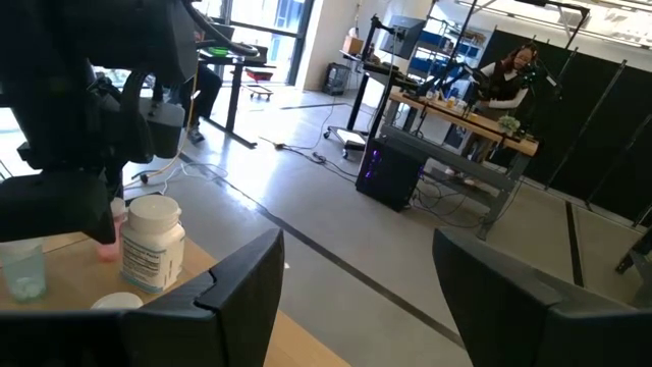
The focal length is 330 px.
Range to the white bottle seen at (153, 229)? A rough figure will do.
281 mm.
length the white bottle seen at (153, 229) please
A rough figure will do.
90 mm.
